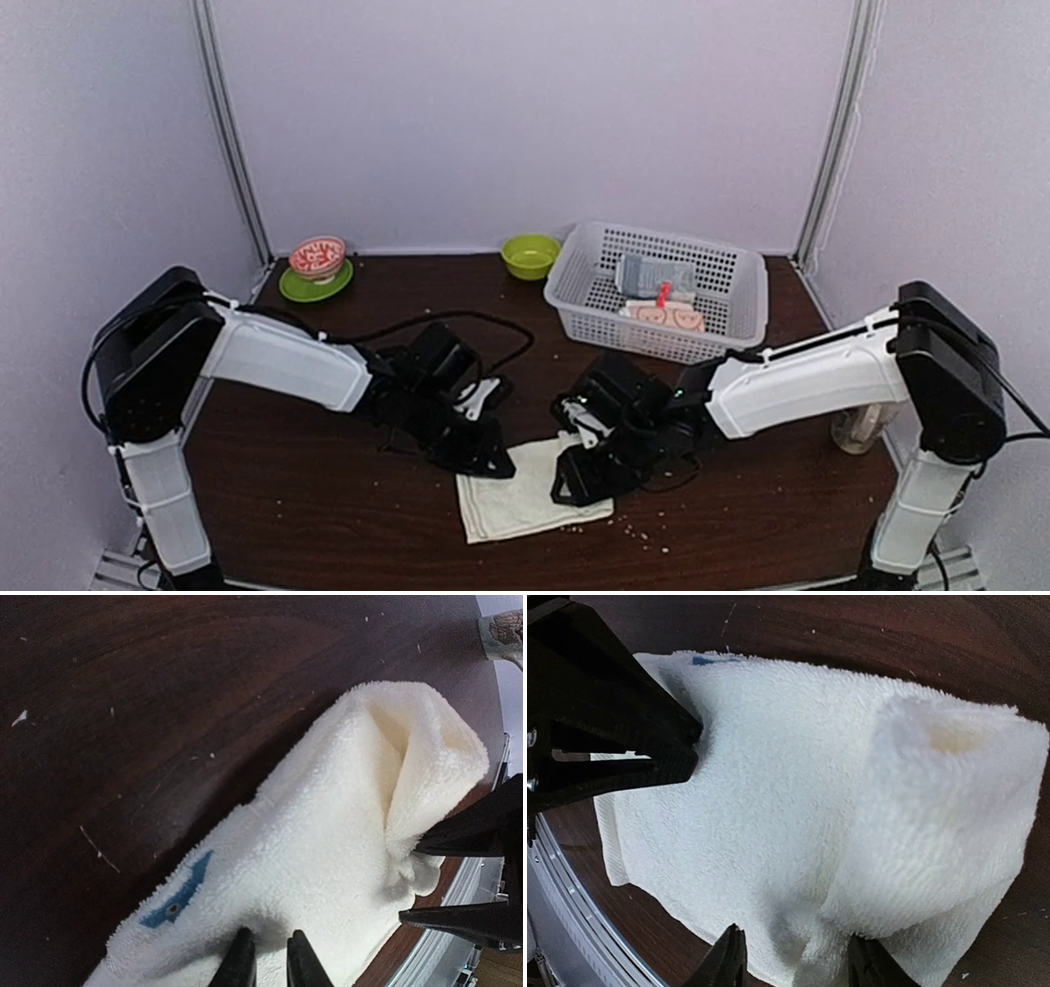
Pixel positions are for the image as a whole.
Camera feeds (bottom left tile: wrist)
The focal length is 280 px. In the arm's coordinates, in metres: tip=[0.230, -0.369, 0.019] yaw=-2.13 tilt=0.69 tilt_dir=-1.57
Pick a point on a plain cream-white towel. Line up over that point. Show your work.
Plain cream-white towel: at (326, 865)
Going straight down, the gripper lands at: (269, 940)
Error right in the picture ≈ 0.027 m
Error up in the picture ≈ 0.025 m
Picture right, in the arm's axes = (cos(yaw), sin(yaw)) = (cos(-2.13), sin(-2.13)) = (-0.531, -0.848)
Picture up, in the arm's axes = (-sin(yaw), cos(yaw)) = (0.848, -0.531)
Move = error right × picture right + error up × picture up = 0.027 × (-0.531, -0.848) + 0.025 × (0.848, -0.531) = (0.007, -0.036) m
Goal = tip + move = (0.230, -0.369) + (0.007, -0.036) = (0.237, -0.405) m
Distance to move = √(0.007² + (-0.036)²) = 0.037 m
Lined up to begin with (within 0.02 m)? 0.037 ≥ 0.02, so no
